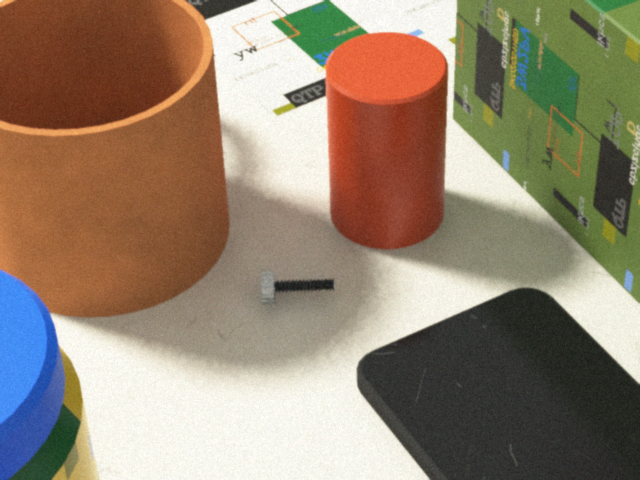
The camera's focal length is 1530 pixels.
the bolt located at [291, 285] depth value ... 0.524 m
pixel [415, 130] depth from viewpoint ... 0.512 m
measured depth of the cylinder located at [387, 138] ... 0.512 m
